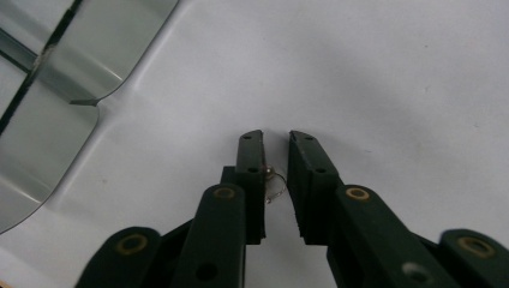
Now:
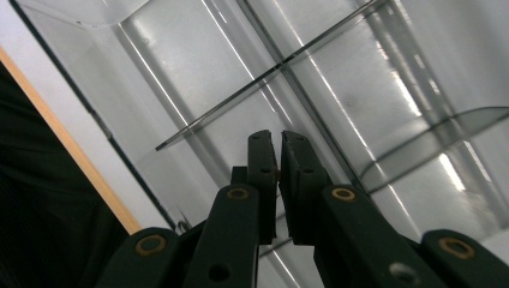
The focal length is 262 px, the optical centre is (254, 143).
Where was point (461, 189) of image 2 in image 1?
out of view
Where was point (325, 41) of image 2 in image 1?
out of view
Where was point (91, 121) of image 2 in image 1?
out of view
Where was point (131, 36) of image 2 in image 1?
out of view
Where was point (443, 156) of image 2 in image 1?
out of view
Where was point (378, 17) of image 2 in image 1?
out of view
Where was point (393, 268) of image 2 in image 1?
on the gripper
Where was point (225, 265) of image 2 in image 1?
on the gripper
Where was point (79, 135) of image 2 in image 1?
out of view
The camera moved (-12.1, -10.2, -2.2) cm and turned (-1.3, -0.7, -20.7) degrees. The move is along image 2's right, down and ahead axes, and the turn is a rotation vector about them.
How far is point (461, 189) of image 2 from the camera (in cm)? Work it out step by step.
In image 1: out of view, so can't triangulate
Depth by eye ≈ 11.8 cm
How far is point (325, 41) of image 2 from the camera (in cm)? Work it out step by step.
In image 1: out of view, so can't triangulate
Depth by eye ≈ 11.1 cm
